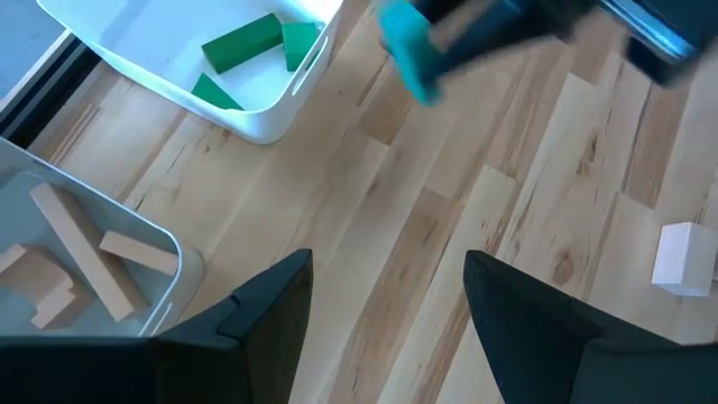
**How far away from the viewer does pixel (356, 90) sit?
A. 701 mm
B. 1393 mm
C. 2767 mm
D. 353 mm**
D.

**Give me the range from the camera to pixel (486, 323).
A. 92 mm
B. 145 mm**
A.

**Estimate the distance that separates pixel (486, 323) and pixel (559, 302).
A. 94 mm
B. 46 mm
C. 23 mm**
C.

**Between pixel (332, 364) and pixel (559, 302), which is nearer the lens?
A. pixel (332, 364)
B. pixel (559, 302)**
B.

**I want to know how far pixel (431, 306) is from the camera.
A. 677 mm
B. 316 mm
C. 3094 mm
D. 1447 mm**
B.

